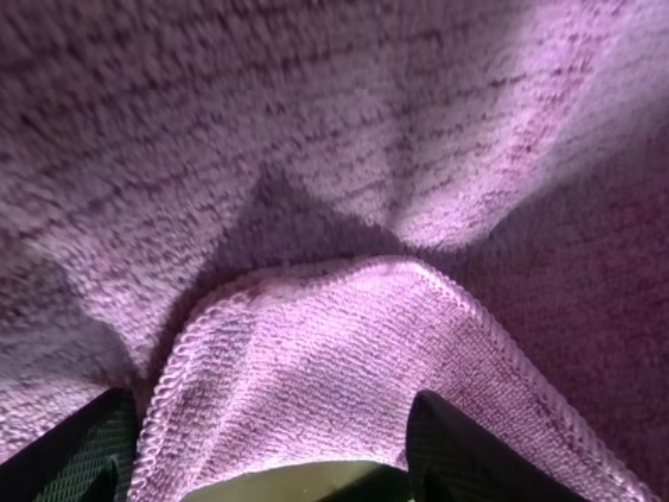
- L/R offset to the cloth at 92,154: Left: 2.4 cm
